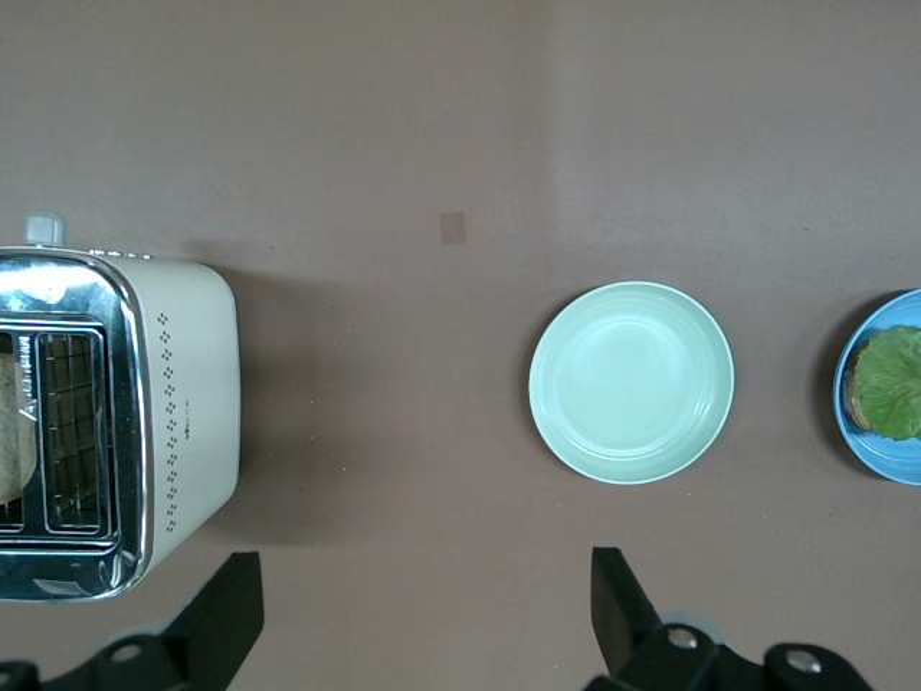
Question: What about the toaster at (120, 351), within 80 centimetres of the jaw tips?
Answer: yep

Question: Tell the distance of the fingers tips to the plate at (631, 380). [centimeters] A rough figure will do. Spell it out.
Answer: forty-three centimetres

